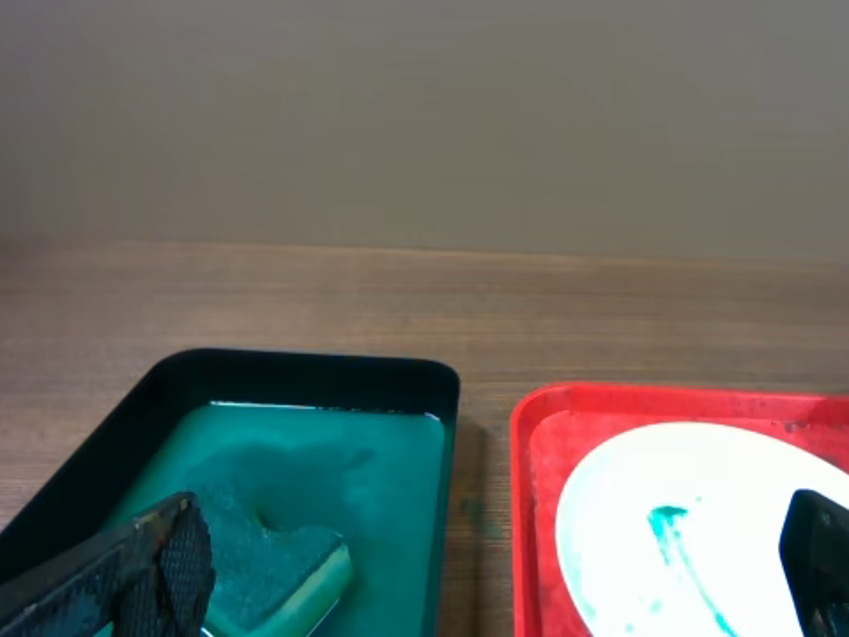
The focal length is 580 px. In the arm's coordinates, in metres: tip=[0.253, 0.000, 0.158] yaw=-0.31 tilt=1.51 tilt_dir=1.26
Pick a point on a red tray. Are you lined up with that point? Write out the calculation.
Red tray: at (540, 441)
Spot straight below the gripper: below the image
Error right in the image ≈ 0.036 m
Error up in the image ≈ 0.208 m
Image right, in the arm's axes = (cos(yaw), sin(yaw)) = (cos(-0.31), sin(-0.31)) = (0.952, -0.305)
Image up, in the arm's axes = (-sin(yaw), cos(yaw)) = (0.305, 0.952)
Move = error right × image right + error up × image up = 0.036 × (0.952, -0.305) + 0.208 × (0.305, 0.952) = (0.098, 0.187) m
Target = tip + move = (0.253, 0.000) + (0.098, 0.187) = (0.351, 0.187) m
Distance to move = √(0.098² + 0.187²) = 0.211 m
Lined up (within 0.02 m)? 0.211 ≥ 0.02, so no
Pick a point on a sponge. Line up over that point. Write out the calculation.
Sponge: at (276, 558)
Spot straight below the gripper: below the image
Error right in the image ≈ -0.085 m
Error up in the image ≈ 0.094 m
Image right, in the arm's axes = (cos(yaw), sin(yaw)) = (cos(-0.31), sin(-0.31)) = (0.952, -0.305)
Image up, in the arm's axes = (-sin(yaw), cos(yaw)) = (0.305, 0.952)
Move = error right × image right + error up × image up = -0.085 × (0.952, -0.305) + 0.094 × (0.305, 0.952) = (-0.052, 0.115) m
Target = tip + move = (0.253, 0.000) + (-0.052, 0.115) = (0.201, 0.115) m
Distance to move = √((-0.052)² + 0.115²) = 0.126 m
Lined up before moving (within 0.02 m)? 0.126 ≥ 0.02, so no
